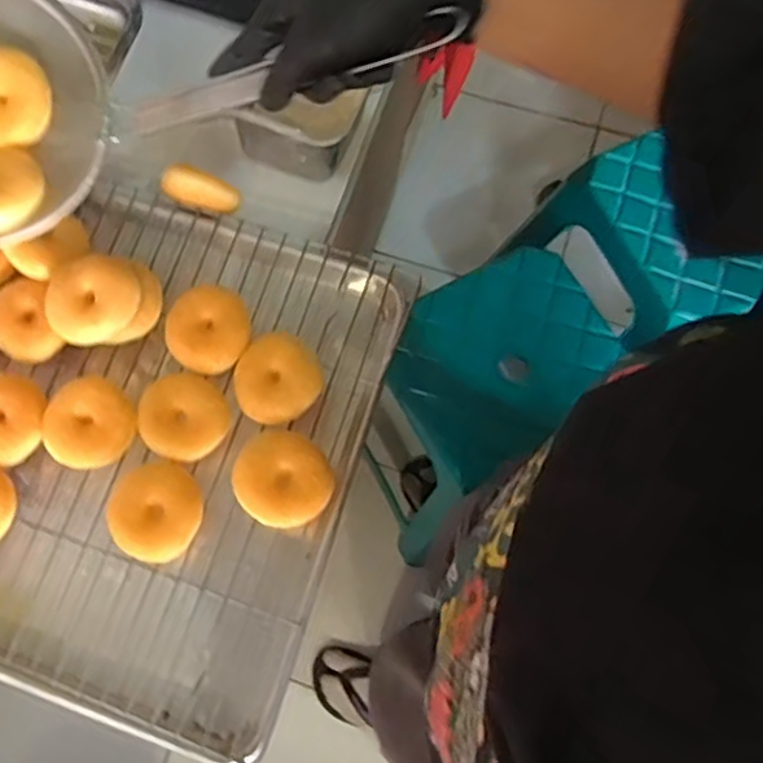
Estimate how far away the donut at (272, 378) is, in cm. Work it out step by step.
Endpoints: (278, 331), (278, 424)
Real size ≈ 7.5 cm
Size in the image = 424 - 331 = 93 px
Focal length ≈ 720 px
Distance from the camera = focal length · real size / size in the image = 720 · 7.5 / 93 = 58.1 cm
